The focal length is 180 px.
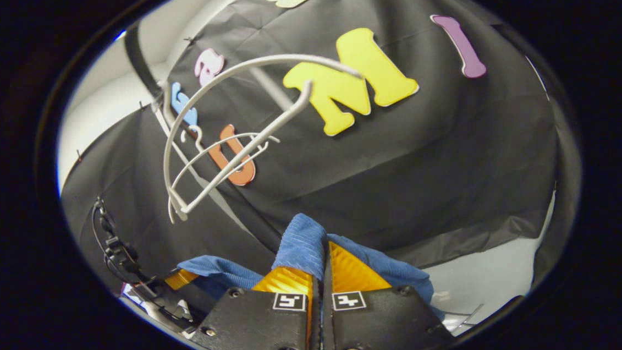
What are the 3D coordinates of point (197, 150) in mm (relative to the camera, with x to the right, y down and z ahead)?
(-574, -139, 752)

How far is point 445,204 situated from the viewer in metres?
0.56

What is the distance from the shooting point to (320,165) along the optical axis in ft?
2.07

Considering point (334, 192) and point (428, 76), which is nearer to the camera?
point (428, 76)

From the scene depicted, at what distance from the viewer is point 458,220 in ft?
1.94

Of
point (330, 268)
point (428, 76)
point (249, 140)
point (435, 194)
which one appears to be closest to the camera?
point (330, 268)

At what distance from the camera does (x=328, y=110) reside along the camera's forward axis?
51.8cm

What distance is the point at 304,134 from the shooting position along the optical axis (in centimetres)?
59.6

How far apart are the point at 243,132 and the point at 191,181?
1.514ft

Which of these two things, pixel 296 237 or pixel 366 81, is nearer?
pixel 296 237

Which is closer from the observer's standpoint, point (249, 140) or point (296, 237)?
point (296, 237)

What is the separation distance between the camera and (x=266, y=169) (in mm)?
725

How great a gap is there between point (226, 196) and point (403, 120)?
84.0 centimetres

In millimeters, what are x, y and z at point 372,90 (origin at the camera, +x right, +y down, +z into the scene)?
(173, -278, 434)

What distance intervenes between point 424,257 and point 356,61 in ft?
3.57

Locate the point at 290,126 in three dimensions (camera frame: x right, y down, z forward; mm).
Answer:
(-73, -195, 599)

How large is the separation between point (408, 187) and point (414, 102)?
336 millimetres

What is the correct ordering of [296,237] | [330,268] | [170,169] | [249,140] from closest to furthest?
[330,268]
[296,237]
[249,140]
[170,169]

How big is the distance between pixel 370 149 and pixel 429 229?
54.2 cm

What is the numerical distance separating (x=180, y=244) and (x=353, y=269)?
1.27m

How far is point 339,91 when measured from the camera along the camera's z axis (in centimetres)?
47.0

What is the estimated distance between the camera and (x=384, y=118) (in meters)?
0.47

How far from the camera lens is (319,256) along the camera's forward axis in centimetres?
11.1
